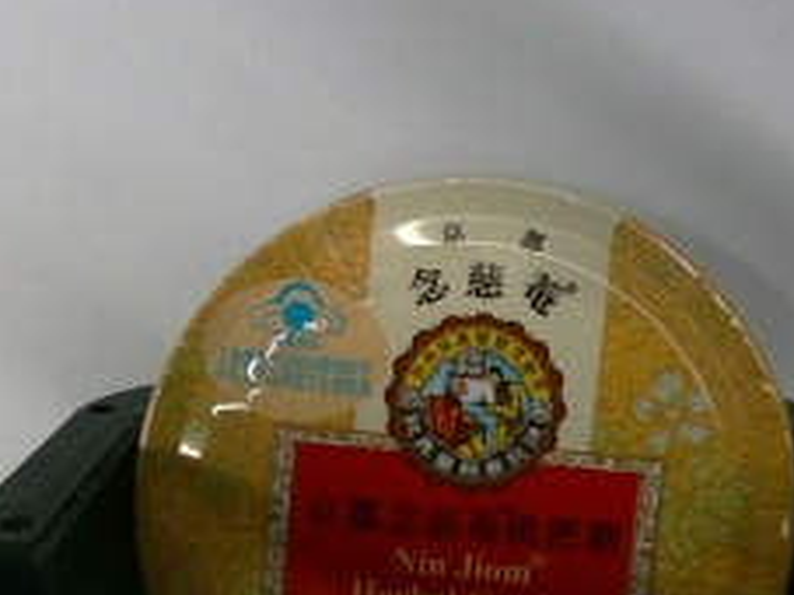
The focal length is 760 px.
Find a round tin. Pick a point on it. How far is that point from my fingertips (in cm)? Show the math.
Where the fingertips would meet: pixel (429, 418), depth ≈ 11.2 cm
Round tin: pixel (470, 495), depth ≈ 7.5 cm
Ahead = object depth - fingertip depth = 7.5 - 11.2 = -3.7 cm
Right of the fingertips ≈ 0.1 cm
Down from the fingertips ≈ 0.5 cm
Distance = √(ahead² + right² + down²) = √((-3.7)² + 0.1² + 0.5²) = 3.7 cm
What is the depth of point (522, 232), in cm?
7.4
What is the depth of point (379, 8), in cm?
10.5
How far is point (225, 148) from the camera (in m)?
0.107
